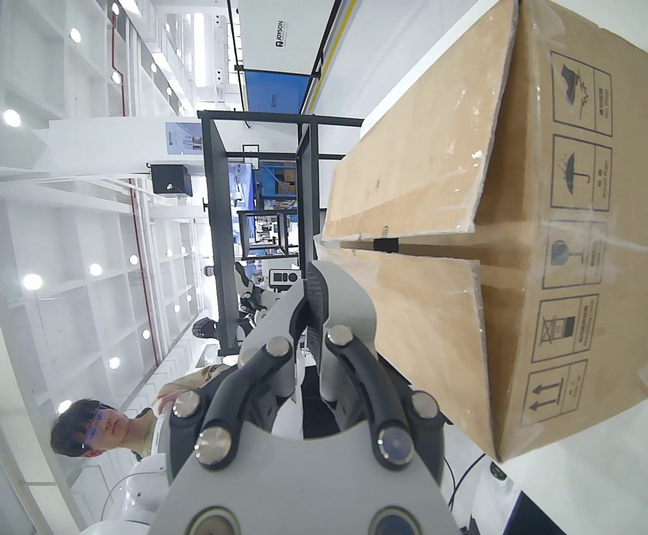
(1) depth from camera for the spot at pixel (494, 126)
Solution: That's 4.3 in.
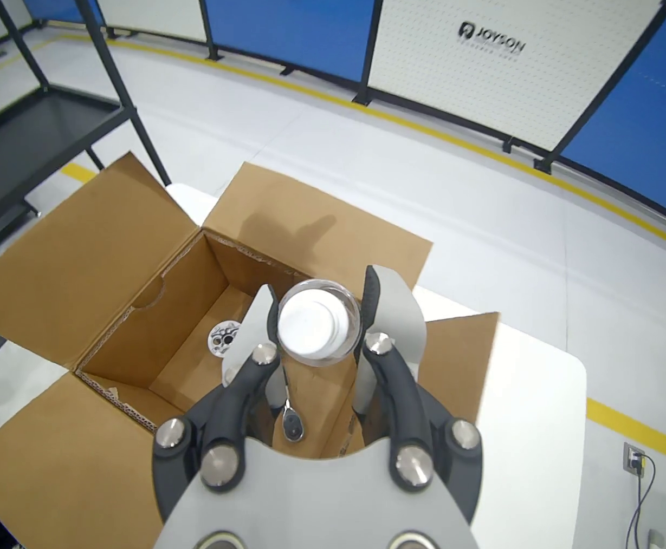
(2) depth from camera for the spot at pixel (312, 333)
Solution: That's 3.8 in.
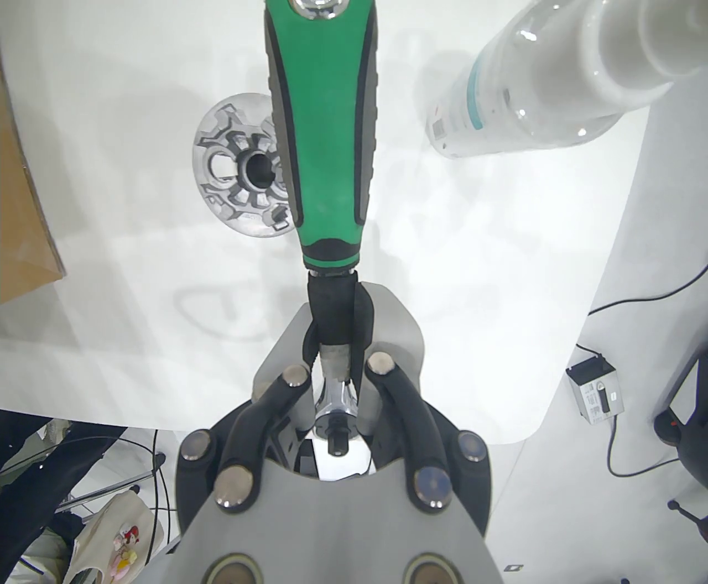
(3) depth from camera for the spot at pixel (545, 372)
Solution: That's 8.5 in.
